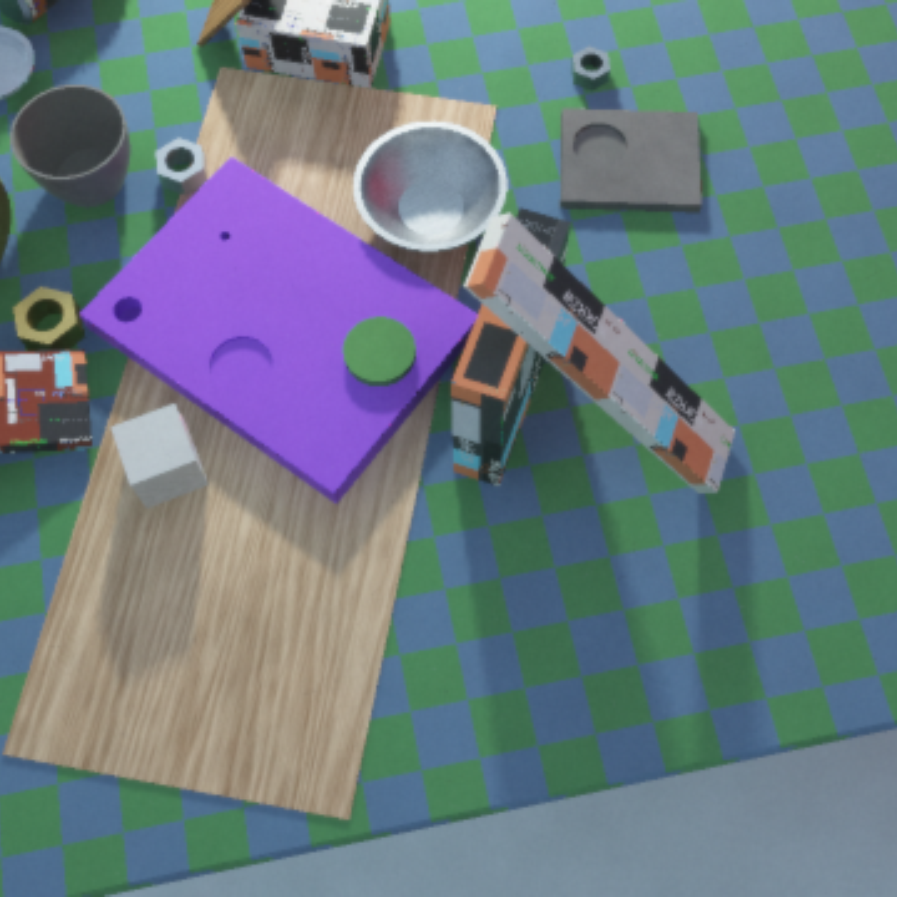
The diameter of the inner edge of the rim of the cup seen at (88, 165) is 7.3 cm.
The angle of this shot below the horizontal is 67 deg.
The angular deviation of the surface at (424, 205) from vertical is 90 deg.
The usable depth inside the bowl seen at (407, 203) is 2.7 cm.
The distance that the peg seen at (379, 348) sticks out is 0.8 cm.
